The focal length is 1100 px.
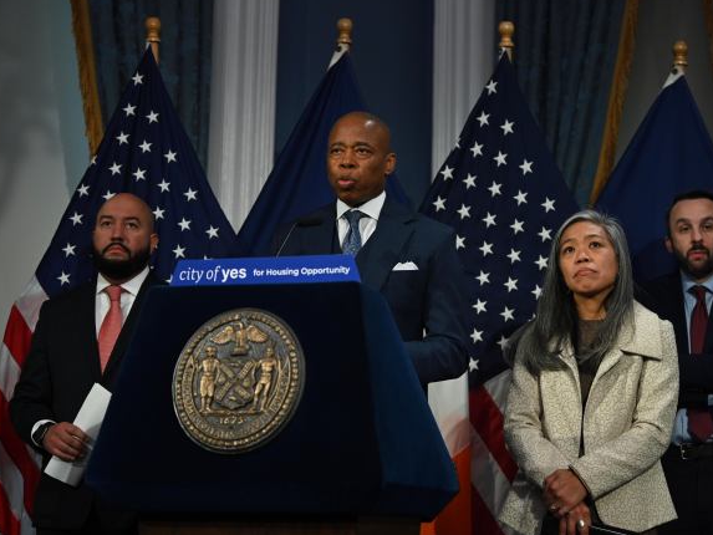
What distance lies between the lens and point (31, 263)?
15.6ft

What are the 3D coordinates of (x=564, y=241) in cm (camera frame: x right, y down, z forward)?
(56, -7, 294)

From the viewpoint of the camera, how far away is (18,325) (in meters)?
4.12

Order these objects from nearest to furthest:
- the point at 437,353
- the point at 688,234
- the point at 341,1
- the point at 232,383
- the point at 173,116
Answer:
the point at 232,383, the point at 437,353, the point at 688,234, the point at 173,116, the point at 341,1

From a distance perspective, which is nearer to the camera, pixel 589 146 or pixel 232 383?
pixel 232 383

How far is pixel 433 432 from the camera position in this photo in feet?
6.26

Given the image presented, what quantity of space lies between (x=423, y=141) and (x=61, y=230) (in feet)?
6.19

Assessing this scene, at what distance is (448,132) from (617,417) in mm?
2708

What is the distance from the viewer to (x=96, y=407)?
2.87 meters

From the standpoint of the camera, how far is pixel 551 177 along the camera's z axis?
449 centimetres

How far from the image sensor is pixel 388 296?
274 centimetres

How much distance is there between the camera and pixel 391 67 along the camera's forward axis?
5.40m

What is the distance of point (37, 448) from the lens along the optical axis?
3169 mm

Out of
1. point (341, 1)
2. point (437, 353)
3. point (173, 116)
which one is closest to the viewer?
point (437, 353)

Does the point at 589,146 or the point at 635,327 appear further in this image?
the point at 589,146

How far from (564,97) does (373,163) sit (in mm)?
2273

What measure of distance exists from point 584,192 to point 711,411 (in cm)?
158

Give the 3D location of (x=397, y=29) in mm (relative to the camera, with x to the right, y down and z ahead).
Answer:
(203, -1179, 5444)

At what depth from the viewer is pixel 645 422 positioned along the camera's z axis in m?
2.65

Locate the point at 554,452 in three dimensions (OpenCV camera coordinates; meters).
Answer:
(0.48, 0.45, 2.67)

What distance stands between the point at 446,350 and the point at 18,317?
2.18 m

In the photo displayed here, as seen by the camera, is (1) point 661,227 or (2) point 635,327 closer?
(2) point 635,327

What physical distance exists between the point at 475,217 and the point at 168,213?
1.24 meters
